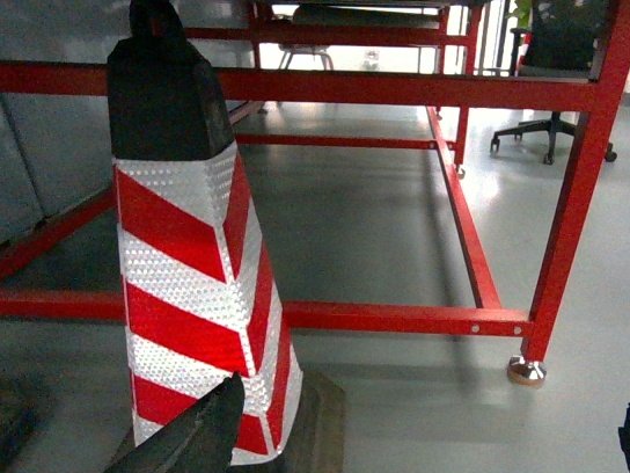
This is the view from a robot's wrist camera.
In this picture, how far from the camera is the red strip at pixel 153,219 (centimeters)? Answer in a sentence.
The depth of the red strip at pixel 153,219 is 49.1 centimeters.
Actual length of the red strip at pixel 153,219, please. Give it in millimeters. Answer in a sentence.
Tip to tip, the red strip at pixel 153,219 measures about 120 millimeters.
